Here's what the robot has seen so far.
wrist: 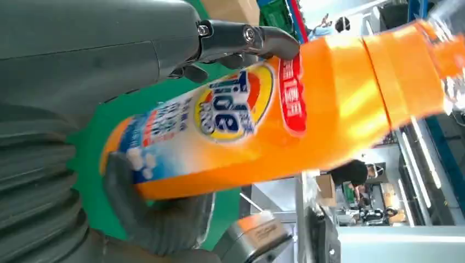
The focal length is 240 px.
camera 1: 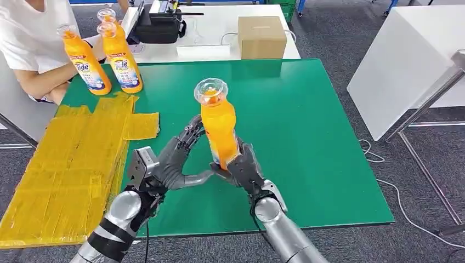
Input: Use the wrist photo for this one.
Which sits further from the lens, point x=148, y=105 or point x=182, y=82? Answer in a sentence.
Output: Point x=182, y=82 is deeper.
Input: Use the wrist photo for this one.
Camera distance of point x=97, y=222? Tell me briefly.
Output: Roughly 304 millimetres from the viewpoint.
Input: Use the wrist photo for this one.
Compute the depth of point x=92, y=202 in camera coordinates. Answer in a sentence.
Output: Its depth is about 306 millimetres.
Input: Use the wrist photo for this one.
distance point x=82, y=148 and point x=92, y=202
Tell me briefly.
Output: Straight line: 73 millimetres.
